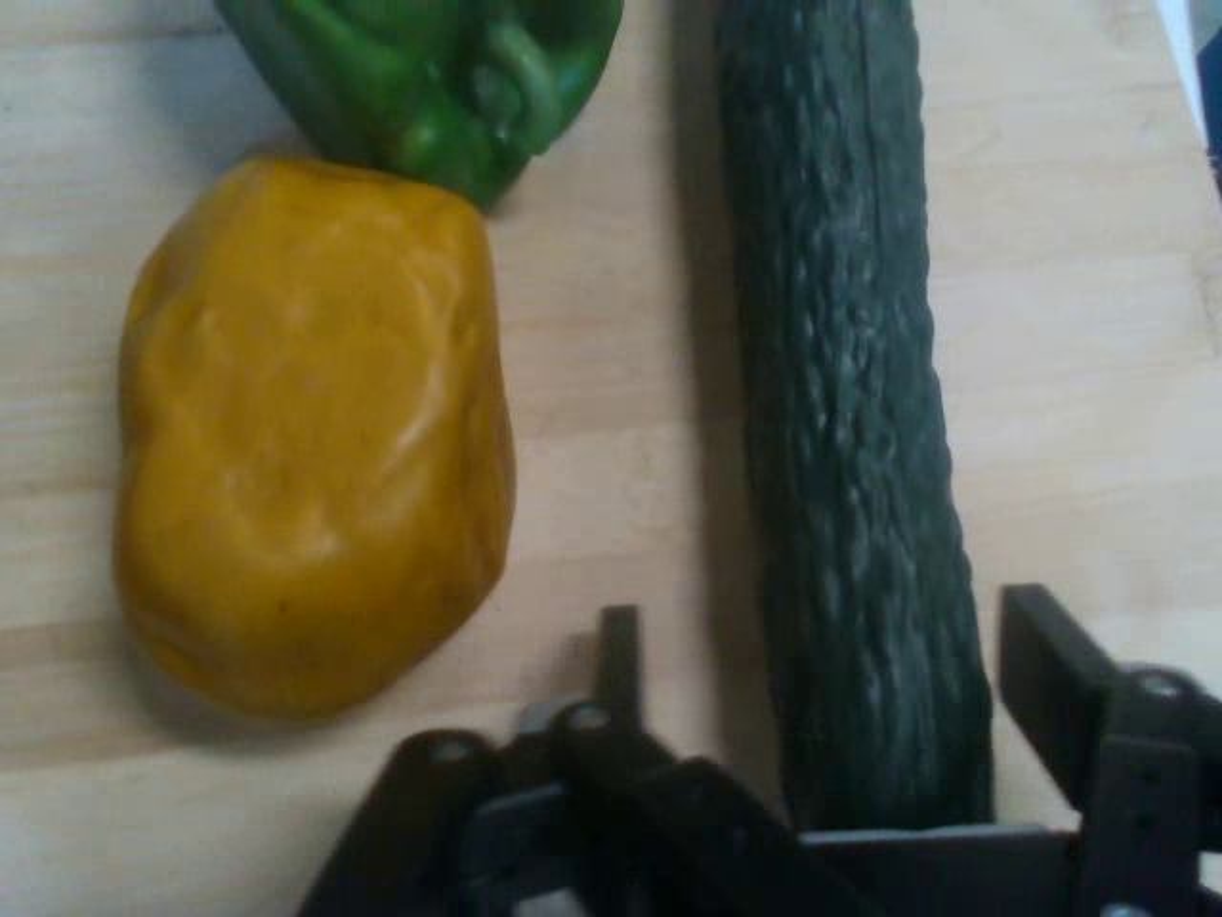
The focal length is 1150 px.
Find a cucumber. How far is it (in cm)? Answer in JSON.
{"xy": [848, 438], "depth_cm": 18.4}
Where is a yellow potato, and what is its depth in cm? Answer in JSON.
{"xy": [314, 438], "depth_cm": 16.0}
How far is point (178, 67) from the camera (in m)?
0.23
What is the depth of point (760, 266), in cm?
19.7
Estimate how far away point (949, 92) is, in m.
0.25
